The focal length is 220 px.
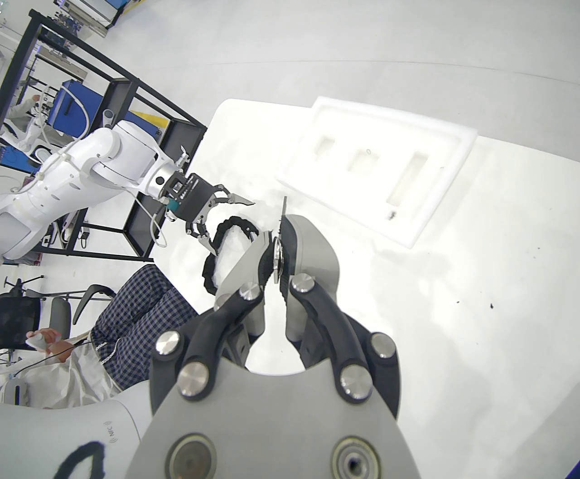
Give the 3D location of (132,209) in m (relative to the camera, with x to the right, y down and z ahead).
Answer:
(-0.914, -0.114, 1.288)

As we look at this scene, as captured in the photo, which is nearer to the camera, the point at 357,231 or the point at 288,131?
the point at 357,231

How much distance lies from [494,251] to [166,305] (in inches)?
36.82

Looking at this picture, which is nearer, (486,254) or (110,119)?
(486,254)

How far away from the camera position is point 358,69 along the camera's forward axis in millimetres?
1113

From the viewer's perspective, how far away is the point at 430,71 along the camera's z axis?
0.93 meters

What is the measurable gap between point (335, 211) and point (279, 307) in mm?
236

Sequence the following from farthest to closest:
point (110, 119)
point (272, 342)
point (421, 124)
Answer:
point (110, 119)
point (272, 342)
point (421, 124)

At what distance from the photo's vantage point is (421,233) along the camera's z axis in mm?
357

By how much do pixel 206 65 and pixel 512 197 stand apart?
7.631ft

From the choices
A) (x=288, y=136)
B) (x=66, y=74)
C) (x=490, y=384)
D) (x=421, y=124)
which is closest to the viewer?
(x=490, y=384)

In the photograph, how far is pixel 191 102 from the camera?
1.84 meters

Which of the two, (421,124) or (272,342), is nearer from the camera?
(421,124)

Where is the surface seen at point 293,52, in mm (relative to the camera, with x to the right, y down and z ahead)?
(64, -1144, 1366)

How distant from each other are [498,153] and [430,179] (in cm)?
11.5

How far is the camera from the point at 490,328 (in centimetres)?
28.8

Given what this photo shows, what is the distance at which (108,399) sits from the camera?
0.38m

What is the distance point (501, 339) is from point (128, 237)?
1.56m

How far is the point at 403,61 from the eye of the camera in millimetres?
1003

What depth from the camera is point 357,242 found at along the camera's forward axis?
0.41 metres

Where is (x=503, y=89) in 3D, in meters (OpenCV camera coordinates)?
(0.886, -0.561, 0.778)

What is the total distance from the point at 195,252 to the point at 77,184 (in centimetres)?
33.0

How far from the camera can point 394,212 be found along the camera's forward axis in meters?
0.36
